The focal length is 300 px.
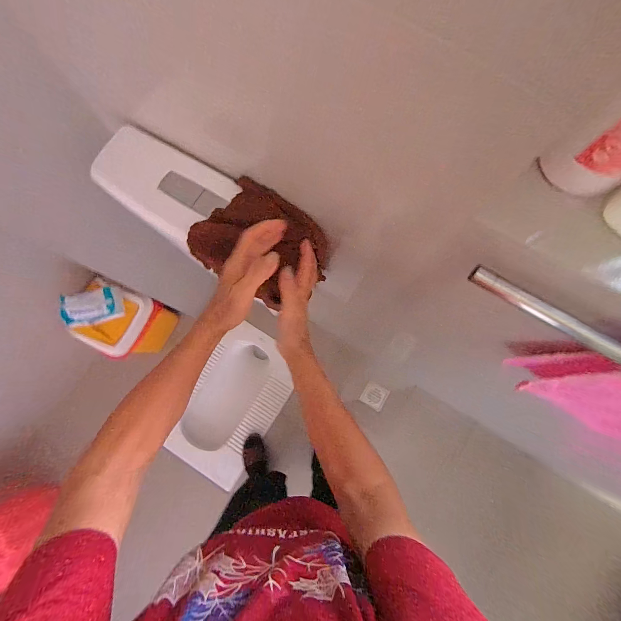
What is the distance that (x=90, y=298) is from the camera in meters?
0.910

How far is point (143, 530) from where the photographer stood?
3.544 feet

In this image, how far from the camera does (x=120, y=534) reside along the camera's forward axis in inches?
10.97

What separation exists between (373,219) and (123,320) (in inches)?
32.79

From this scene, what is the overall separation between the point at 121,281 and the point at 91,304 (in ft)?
0.347

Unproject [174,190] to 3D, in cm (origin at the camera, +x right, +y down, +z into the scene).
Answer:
(-20.5, -18.1, 45.9)

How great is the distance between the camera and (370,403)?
4.163 feet

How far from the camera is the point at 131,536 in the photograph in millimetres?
1064

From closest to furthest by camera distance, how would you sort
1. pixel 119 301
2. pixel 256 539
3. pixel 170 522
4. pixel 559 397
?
pixel 256 539, pixel 559 397, pixel 119 301, pixel 170 522

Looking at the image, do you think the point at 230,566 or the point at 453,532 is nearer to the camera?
the point at 230,566

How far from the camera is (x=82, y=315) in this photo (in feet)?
2.986

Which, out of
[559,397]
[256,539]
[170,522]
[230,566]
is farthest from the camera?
[170,522]

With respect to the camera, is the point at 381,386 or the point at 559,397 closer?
the point at 559,397

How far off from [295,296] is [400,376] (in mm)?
1016

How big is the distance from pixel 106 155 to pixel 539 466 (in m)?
1.213

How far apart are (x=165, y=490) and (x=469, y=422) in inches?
45.05

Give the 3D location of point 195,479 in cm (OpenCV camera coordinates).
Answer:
(-44.8, 65.8, 118.0)

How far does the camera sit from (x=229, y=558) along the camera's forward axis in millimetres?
309

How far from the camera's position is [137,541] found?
1.061 meters

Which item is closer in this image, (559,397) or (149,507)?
(559,397)

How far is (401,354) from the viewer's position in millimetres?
1262

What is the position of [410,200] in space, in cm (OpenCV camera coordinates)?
(24.0, -26.3, 72.5)

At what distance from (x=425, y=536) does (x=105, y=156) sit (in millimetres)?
1447
